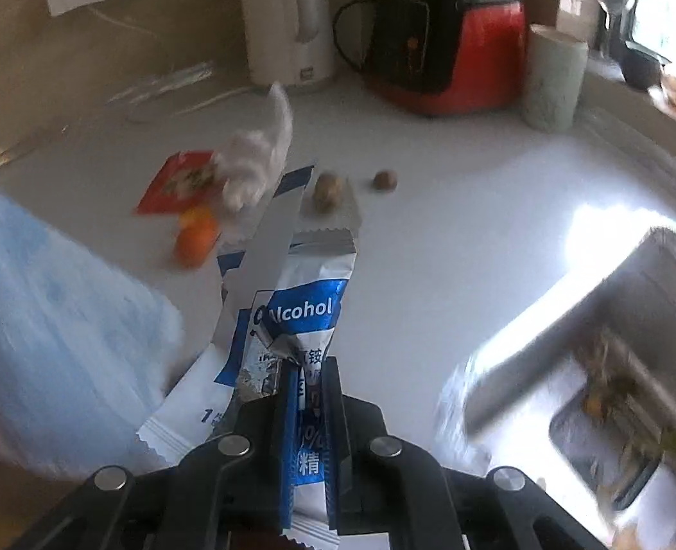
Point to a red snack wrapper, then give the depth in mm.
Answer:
[174, 182], 413 mm

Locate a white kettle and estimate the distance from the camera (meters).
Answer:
(290,22), 0.477 meters

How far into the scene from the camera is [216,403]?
111 millimetres

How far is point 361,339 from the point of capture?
271 mm

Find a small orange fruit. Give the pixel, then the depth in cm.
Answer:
(195, 241), 31.3 cm

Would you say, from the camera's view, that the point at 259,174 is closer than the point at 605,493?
No

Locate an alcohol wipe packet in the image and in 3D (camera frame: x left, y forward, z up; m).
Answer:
(309, 311), at (0.008, 0.118, -0.011)

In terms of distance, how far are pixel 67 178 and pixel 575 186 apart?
2.171ft

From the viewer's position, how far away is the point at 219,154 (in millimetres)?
375

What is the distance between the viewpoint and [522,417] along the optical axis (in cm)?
22.6

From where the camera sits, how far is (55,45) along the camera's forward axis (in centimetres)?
46.2

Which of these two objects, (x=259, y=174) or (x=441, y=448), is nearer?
(x=441, y=448)

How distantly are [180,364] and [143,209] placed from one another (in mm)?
209

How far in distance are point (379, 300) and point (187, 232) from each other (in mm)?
168

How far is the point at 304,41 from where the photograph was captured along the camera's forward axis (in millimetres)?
488

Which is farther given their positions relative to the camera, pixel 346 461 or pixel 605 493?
pixel 605 493

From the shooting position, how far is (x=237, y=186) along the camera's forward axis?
353 millimetres

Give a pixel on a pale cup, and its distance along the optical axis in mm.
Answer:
[556,79], 412 mm

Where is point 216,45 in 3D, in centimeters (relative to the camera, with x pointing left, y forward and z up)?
(22.4, 63.4, 43.7)

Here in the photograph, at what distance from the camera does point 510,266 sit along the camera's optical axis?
0.311 meters

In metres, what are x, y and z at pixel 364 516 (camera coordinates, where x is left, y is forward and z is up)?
(-0.006, 0.065, -0.046)

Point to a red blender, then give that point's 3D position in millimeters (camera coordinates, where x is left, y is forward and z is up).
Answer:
[444,47], at (-137, 419, 278)

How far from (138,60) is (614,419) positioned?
2.690 ft
